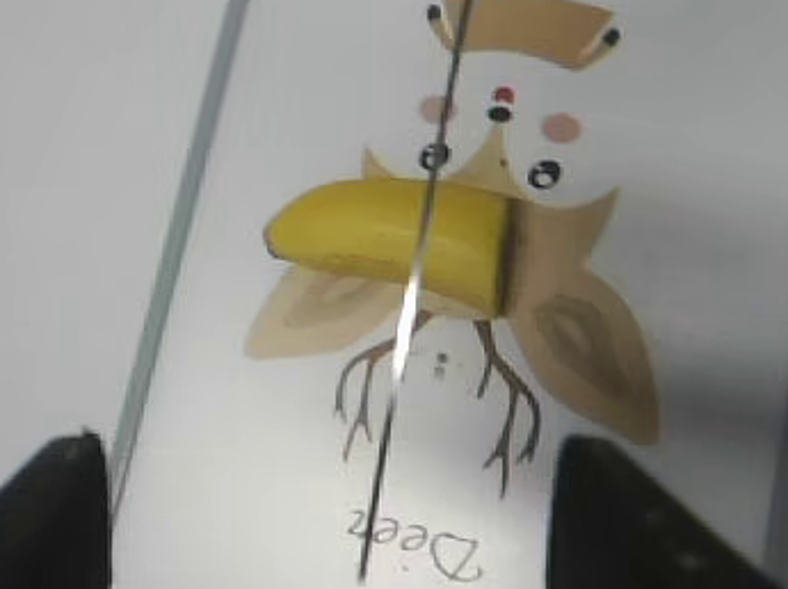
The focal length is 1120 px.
[INFO] L/R of the blade @ (378, 475) w.r.t. gripper: Right
[INFO] the blade @ (378, 475) approach depth from fingertips: 21.5cm
[INFO] fingertip-to-banana lateral offset: 1.3cm to the right
